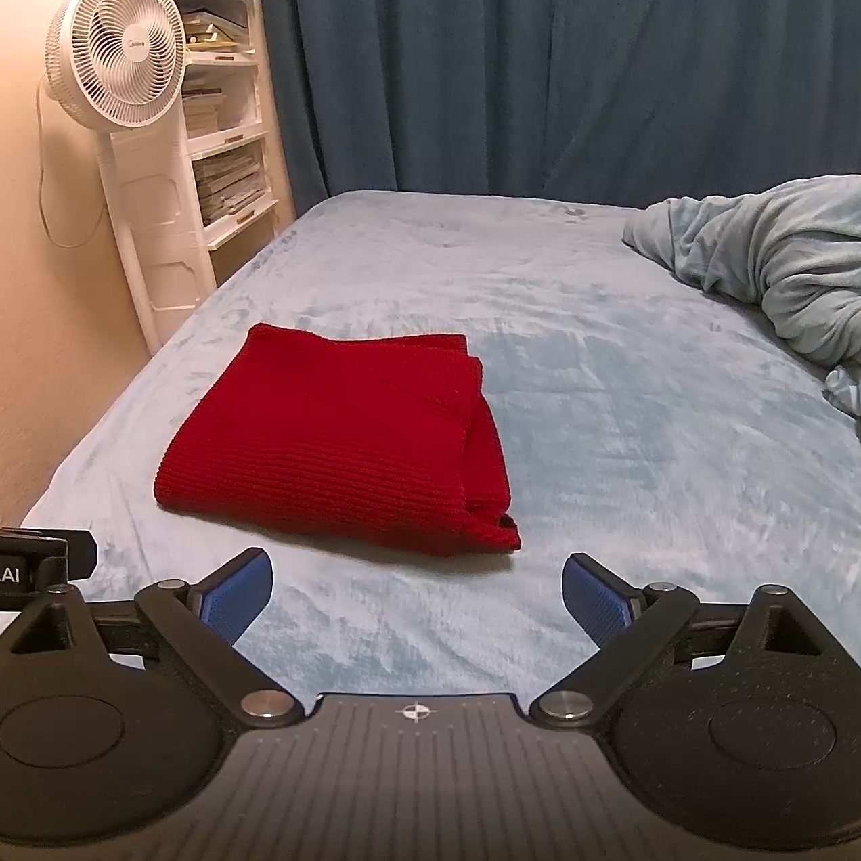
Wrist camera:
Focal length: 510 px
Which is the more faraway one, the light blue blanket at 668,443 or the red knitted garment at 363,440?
Probably the light blue blanket.
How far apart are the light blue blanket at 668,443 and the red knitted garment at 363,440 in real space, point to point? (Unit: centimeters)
Somewhere around 33.3 cm.
